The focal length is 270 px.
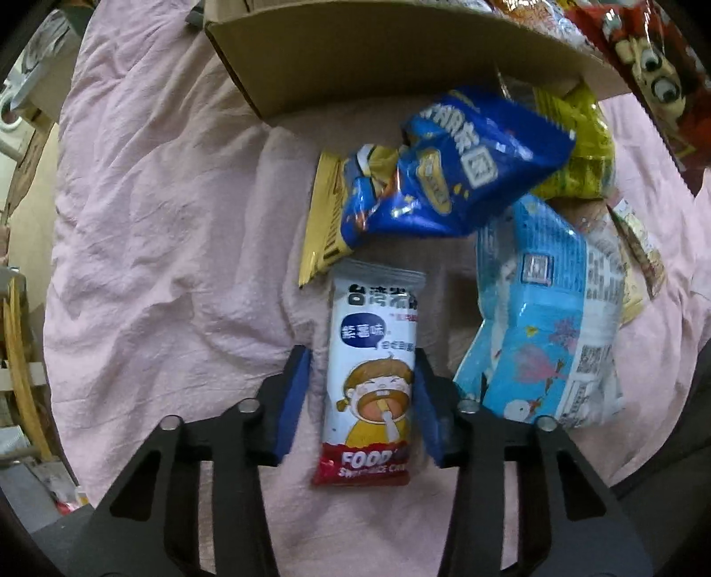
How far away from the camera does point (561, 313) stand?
0.228ft

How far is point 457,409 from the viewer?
0.237 feet

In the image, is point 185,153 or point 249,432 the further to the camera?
point 185,153

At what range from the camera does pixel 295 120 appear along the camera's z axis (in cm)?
13.0

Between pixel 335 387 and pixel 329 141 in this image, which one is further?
pixel 329 141

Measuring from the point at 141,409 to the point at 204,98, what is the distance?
0.198m

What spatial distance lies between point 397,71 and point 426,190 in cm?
8.7

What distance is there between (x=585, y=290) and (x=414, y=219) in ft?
0.205

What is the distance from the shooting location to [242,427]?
0.066m

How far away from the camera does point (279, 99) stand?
11.8 centimetres

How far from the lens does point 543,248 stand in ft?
0.248

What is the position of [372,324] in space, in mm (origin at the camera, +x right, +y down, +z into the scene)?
(6, 14, 99)

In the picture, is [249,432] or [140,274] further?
[140,274]

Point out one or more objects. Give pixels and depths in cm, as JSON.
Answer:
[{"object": "white snack bar", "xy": [373, 377], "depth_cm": 9.6}]

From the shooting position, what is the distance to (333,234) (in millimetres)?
102

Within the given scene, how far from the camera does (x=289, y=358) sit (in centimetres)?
10.2

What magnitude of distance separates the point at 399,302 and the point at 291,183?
7.6 centimetres

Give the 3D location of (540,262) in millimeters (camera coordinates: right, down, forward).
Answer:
(60, -7, 76)
